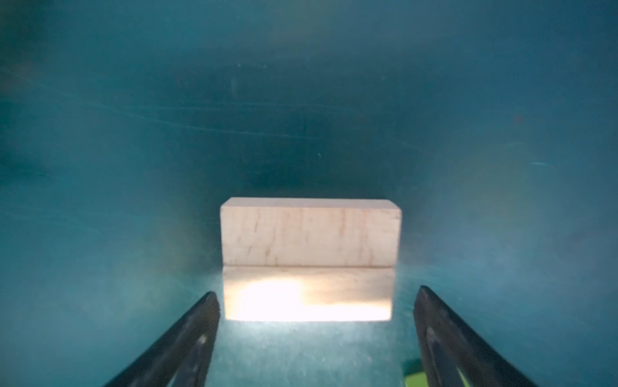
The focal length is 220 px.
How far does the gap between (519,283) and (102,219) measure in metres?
0.21

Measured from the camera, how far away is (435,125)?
0.325 feet

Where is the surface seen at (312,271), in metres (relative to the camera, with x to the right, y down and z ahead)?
(0.001, 0.036, 0.091)

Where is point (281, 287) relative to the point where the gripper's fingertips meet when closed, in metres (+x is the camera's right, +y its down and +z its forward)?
(-0.011, -0.008, -0.003)

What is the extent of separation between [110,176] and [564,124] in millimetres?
210

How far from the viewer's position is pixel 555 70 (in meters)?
0.10

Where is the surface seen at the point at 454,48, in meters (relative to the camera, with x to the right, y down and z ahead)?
(0.062, -0.052, 0.093)

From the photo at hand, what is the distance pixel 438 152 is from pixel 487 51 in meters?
0.04

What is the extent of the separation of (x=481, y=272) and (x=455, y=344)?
6.1 cm

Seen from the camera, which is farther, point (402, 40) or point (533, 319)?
point (533, 319)

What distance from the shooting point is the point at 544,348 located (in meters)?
0.12

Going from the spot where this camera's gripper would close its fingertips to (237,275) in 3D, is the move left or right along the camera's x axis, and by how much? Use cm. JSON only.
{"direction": "left", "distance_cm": 2.9}

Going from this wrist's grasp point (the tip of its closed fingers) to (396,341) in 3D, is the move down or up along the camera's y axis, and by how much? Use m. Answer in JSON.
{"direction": "down", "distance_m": 0.033}

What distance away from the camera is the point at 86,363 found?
0.12 m

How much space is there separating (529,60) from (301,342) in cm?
16.7

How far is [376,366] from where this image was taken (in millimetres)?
121

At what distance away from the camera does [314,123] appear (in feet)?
0.32

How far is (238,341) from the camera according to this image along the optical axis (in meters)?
0.12

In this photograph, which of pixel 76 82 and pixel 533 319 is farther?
pixel 533 319

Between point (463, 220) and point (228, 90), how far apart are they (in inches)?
4.91

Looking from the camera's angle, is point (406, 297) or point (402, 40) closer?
point (402, 40)

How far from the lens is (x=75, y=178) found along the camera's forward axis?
0.10 meters

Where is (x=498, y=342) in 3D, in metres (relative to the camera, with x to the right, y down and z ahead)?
(0.104, 0.085, 0.120)

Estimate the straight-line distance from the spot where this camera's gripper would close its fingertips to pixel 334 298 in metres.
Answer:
0.01

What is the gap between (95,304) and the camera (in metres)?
0.11
